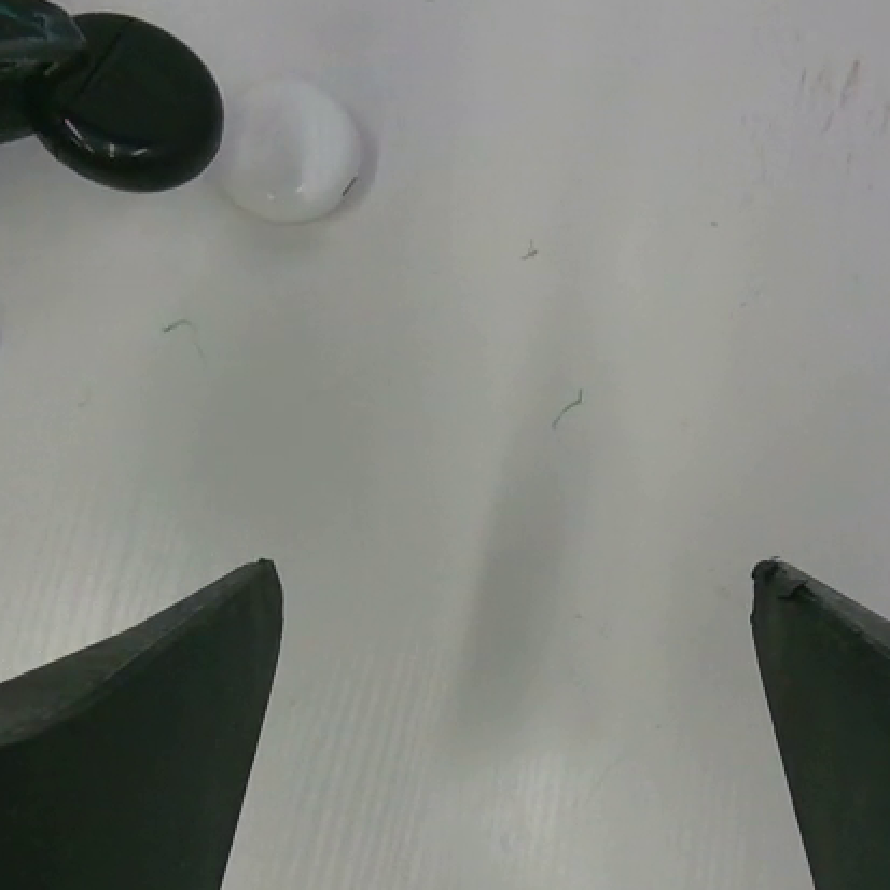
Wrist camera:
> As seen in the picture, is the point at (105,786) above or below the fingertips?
below
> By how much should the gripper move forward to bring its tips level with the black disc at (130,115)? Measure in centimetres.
13.2
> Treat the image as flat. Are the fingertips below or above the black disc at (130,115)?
below
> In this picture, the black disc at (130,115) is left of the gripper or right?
left
